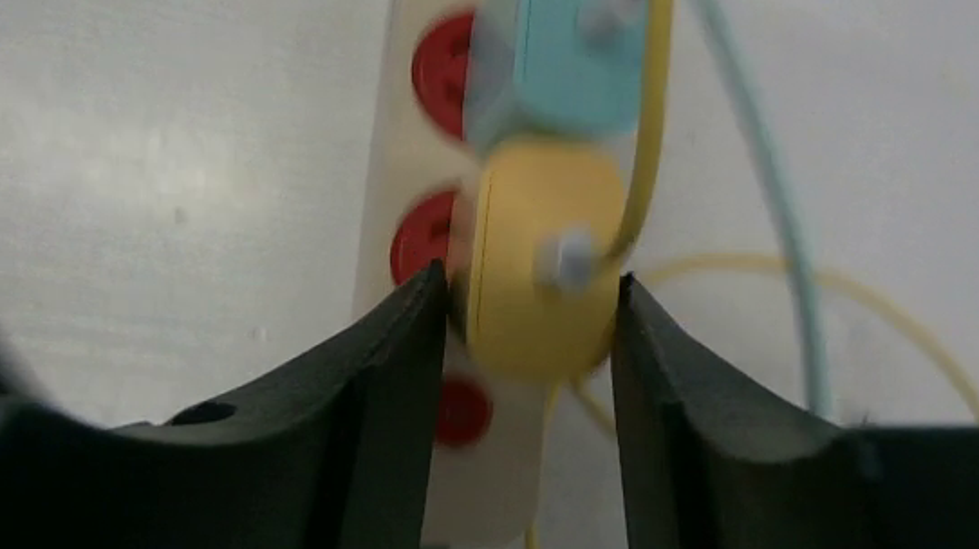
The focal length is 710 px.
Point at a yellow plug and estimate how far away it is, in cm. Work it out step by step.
Position in the image: (531, 329)
Opposite edges: (521, 379), (549, 139)
Size in the image = sqrt((549 - 521)^2 + (379 - 139)^2) = 242 px
Physical size ≈ 4.3 cm
Distance = focal length * physical size / size in the image = 710 * 4.3 / 242 = 12.6 cm
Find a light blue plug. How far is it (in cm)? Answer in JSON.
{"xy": [544, 76], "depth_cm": 12.8}
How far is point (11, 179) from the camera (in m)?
0.160
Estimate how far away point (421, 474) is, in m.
0.115
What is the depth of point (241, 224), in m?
0.176
